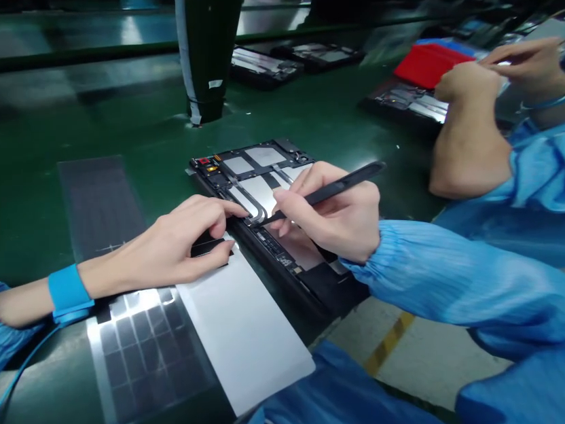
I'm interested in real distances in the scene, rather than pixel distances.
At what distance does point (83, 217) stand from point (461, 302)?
1.089ft

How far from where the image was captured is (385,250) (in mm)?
185

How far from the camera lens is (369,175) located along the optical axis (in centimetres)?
15.0

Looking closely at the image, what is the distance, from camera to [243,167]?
0.255 metres

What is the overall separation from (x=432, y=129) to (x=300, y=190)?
1.427 feet

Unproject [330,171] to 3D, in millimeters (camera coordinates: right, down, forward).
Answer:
(31, -37, 163)

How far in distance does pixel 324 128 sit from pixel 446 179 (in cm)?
19.7

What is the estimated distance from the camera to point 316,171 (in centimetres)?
16.3

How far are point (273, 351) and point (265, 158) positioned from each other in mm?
258

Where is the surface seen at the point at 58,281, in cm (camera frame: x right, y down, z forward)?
(-15.4, 6.5, 10.9)

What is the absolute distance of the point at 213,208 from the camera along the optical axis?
149 millimetres

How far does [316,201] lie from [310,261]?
0.081m

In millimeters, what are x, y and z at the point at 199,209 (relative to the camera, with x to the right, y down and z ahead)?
(-60, -3, 145)

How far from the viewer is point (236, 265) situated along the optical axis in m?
0.196

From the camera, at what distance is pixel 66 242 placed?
151mm

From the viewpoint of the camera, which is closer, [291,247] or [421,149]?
[291,247]

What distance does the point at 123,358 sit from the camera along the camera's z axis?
0.128 m

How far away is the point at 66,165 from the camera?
192 millimetres

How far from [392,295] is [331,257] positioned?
5.6cm
